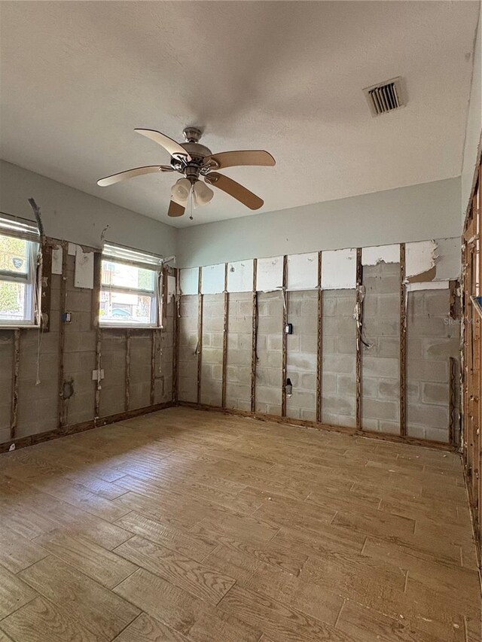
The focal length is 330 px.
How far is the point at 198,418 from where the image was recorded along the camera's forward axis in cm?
465

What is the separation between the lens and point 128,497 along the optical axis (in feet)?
7.92

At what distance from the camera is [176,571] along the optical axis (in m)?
1.67

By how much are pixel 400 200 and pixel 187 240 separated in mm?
3191

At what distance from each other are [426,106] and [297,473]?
307 centimetres

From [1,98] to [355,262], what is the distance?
146 inches

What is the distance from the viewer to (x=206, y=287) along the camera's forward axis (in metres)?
5.20

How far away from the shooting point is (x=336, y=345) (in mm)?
4148

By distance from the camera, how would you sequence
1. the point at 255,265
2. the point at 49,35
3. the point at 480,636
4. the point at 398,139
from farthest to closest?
the point at 255,265 > the point at 398,139 > the point at 49,35 > the point at 480,636

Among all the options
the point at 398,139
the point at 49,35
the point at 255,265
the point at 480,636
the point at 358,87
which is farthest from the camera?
the point at 255,265

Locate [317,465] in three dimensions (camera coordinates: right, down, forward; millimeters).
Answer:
(710, 1343, 3037)

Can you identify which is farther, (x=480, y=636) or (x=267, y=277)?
(x=267, y=277)

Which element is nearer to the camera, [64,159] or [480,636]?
[480,636]

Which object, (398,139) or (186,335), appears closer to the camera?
(398,139)

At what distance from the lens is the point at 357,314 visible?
401 cm

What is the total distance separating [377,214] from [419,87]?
181 cm

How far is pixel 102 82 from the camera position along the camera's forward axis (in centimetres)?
222

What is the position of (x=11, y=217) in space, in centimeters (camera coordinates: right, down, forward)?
(-235, -107, 335)

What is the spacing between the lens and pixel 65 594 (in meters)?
1.51

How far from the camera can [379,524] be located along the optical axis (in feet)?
6.89

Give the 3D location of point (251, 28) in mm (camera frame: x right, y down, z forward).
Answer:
(60, -1609, 1800)

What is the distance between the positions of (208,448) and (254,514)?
4.31 ft

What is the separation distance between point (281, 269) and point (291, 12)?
302cm
